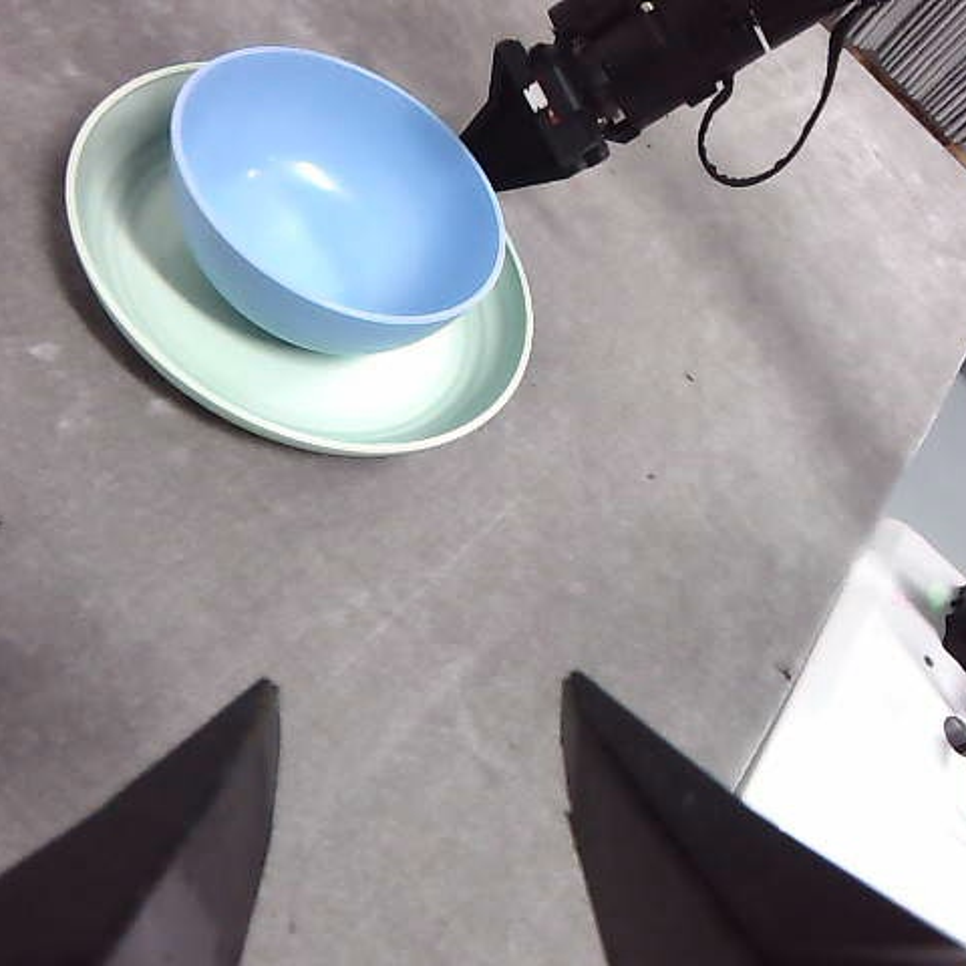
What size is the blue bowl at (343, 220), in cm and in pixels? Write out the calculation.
True size ≈ 13.2 cm
Edges: (219, 56), (427, 333)
Size in pixels = √((427 − 219)² + (333 − 56)²) = 346 px
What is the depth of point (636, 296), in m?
0.504
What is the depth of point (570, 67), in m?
0.400
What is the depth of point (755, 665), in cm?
41.0
